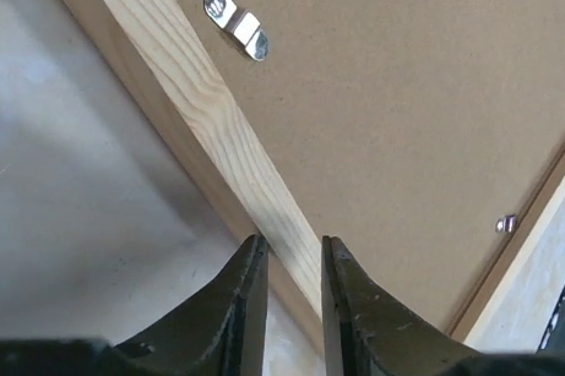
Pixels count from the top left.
> Let me know the depth of the small metal clip near (240,23). (Unit: cm) Answer in JSON.
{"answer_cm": 14.2}
> how much to nudge the hand left or right for the small metal clip near (240,23)
(Unit: cm) Answer in JSON. Use signs: + is right.
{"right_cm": -1.4}
